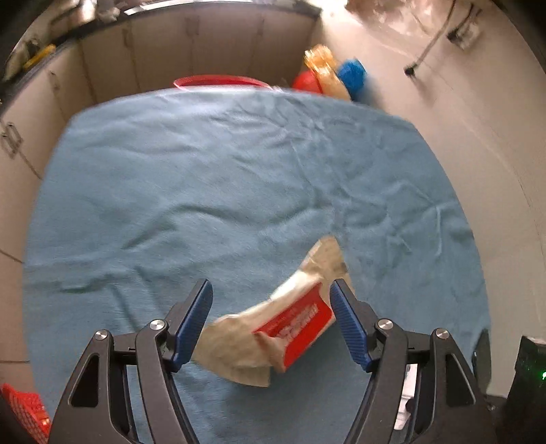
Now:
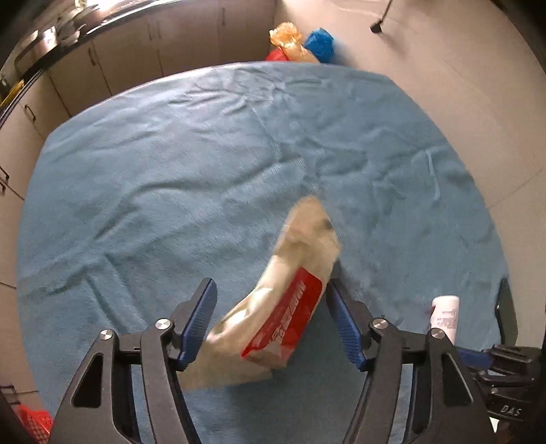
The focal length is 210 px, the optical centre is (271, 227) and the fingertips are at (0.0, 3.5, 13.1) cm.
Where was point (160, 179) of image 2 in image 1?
[199, 203]
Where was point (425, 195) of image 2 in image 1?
[429, 251]
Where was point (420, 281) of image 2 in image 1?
[414, 325]
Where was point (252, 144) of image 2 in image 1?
[290, 184]
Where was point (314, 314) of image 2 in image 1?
[320, 336]
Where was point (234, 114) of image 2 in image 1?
[275, 148]
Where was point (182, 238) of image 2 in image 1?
[219, 267]
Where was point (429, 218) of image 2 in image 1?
[429, 272]
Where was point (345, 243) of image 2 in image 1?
[358, 290]
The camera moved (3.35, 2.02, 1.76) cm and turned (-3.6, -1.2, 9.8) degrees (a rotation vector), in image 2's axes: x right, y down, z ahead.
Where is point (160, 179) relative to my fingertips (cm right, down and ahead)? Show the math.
Same point in image 1: (199, 203)
Lens distortion: too large to triangulate
Depth by eye: about 16.5 cm
Right of the camera: about -10.0 cm
Down from the camera: about -4.2 cm
From the fingertips = (right, down, depth) - fingertips = (-10.0, -4.2, 16.5) - (0.0, 3.5, 13.1) = (-10.0, -7.7, 3.4) cm
Between the fingers? no
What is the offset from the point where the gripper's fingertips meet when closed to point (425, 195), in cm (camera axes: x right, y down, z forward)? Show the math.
Same point in image 1: (429, 251)
Lens distortion: too large to triangulate
Depth by eye: about 20.2 cm
Right of the camera: about 18.6 cm
Down from the camera: about -3.9 cm
From the fingertips = (right, down, depth) - fingertips = (18.6, -3.9, 20.2) - (0.0, 3.5, 13.1) = (18.6, -7.4, 7.1) cm
Between the fingers? no
